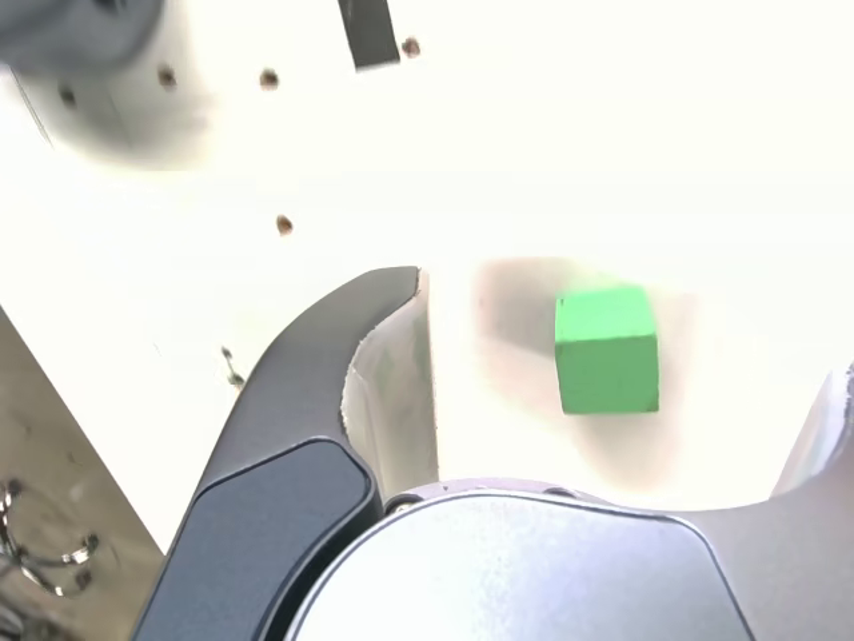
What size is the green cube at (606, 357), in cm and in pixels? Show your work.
Physical size ≈ 5.5 cm
Edges: (604, 289), (608, 413)
Size in the image = sqrt((608 - 604)^2 + (413 - 289)^2) = 124 px
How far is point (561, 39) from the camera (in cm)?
19.2
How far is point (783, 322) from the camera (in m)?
0.228
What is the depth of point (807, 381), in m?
0.240
